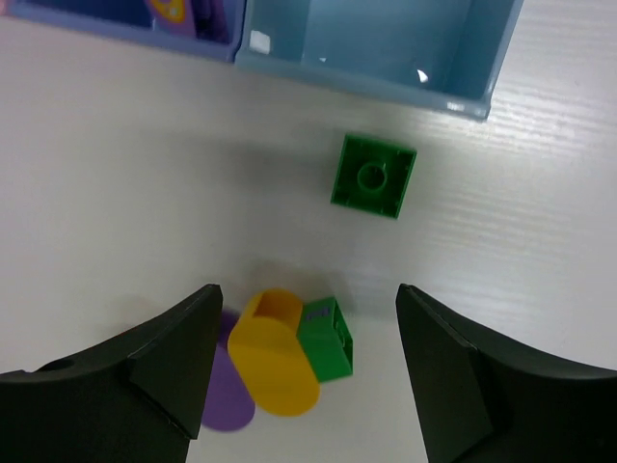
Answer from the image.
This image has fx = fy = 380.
<question>Relative to where the hand is now, is the loose green brick @ 373,176 left or right?</question>
<answer>right</answer>
<question>How far in the gripper's pointing direction does the loose green brick @ 373,176 lie beyond the fingertips? Use centimeters. Just the number.</question>
<answer>5.0</answer>
